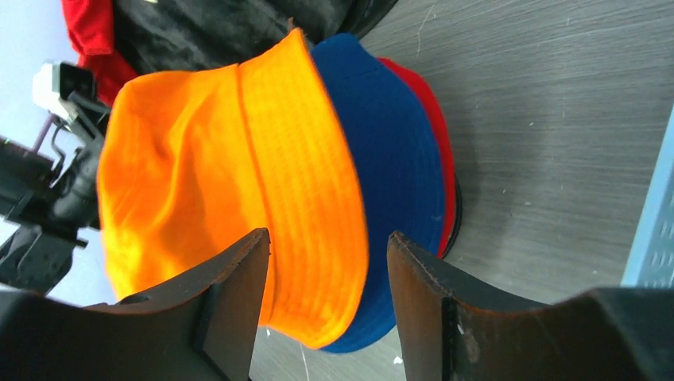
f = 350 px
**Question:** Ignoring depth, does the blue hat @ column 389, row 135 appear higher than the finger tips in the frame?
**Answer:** Yes.

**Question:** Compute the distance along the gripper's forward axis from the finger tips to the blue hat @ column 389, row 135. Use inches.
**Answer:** Around 3.2 inches to go.

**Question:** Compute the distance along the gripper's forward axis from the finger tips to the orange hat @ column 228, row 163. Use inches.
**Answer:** Around 1.8 inches to go.

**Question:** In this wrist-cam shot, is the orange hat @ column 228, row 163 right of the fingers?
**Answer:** no

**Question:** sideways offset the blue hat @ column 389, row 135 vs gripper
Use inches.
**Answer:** Maybe 1.5 inches to the right.

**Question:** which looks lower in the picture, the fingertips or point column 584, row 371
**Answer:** In the picture, point column 584, row 371 appears lower than the fingertips.

